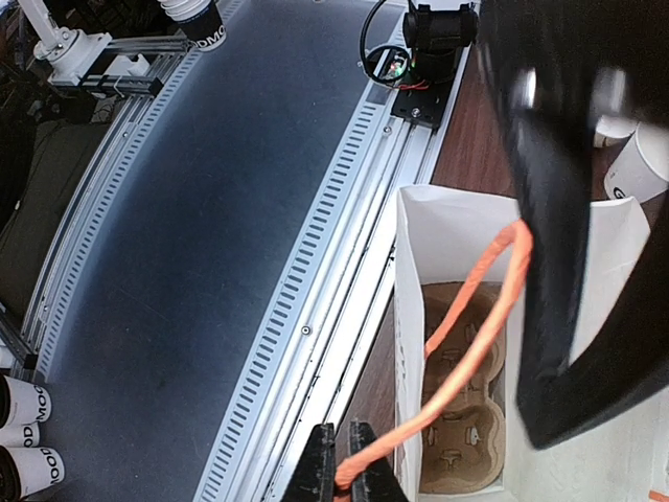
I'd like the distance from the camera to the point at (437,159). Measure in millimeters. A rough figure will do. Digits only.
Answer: 430
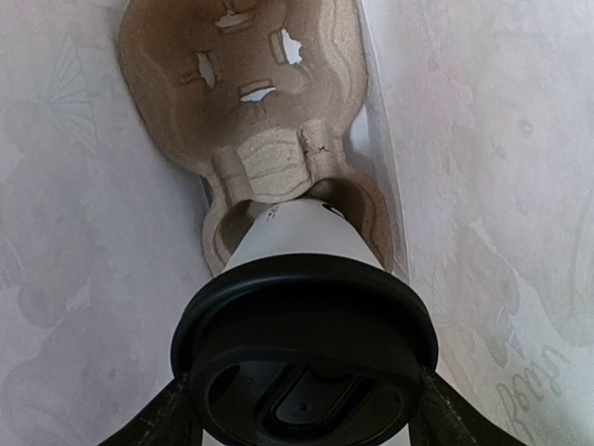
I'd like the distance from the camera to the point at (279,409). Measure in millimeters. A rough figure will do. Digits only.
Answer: 77
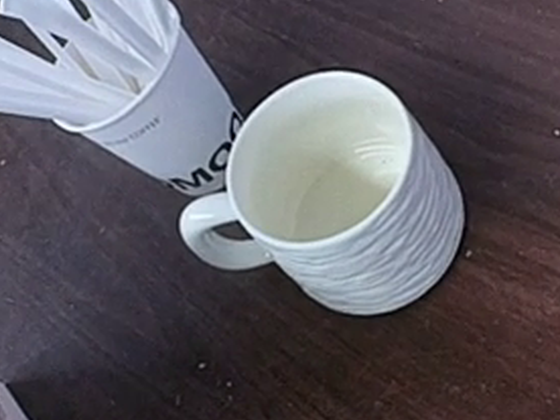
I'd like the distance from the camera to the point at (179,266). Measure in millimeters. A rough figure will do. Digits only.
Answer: 422
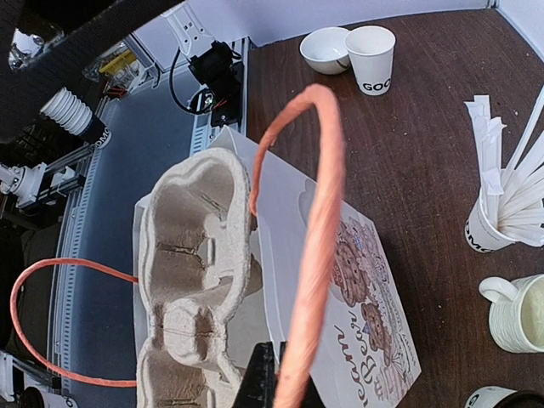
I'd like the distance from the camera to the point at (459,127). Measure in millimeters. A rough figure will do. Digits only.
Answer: 417
